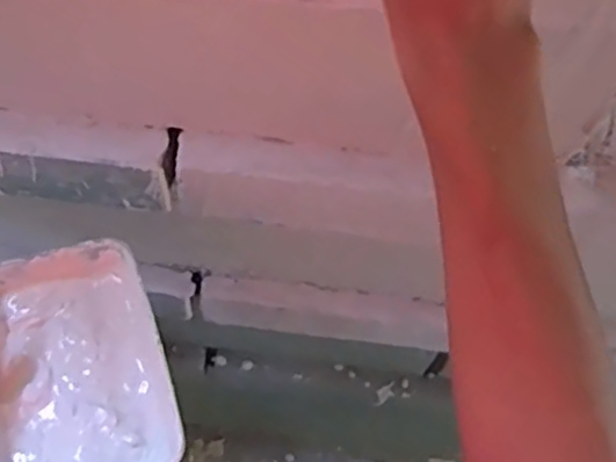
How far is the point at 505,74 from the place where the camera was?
11.31 inches

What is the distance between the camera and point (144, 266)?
84.9 centimetres

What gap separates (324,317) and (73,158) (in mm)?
383

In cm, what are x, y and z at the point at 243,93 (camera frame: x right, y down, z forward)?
(-5.5, -11.5, 61.4)

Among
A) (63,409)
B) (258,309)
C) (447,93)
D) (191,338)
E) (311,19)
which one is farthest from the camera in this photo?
(191,338)

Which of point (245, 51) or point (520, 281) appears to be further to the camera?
point (245, 51)

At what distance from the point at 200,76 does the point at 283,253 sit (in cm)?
28.3

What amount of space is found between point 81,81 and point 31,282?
0.626 ft

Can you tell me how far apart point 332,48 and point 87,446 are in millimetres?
355

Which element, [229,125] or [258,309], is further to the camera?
[258,309]

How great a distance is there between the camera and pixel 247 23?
58.7cm

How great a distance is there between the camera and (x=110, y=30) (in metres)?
0.580

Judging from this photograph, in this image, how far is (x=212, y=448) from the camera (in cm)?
152.4

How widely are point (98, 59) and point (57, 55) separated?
34 millimetres

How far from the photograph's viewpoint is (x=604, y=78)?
523 millimetres

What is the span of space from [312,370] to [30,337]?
67.6cm

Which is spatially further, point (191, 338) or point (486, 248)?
point (191, 338)

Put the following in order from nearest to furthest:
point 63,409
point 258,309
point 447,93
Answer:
1. point 447,93
2. point 63,409
3. point 258,309

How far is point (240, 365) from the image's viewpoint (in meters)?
1.104

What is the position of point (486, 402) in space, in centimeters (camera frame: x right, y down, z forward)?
(7.5, 7.3, 33.1)

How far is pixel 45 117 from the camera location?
1.987ft

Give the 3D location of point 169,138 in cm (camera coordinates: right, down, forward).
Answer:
(-11.7, -7.8, 61.7)

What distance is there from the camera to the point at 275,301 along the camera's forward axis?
2.810ft
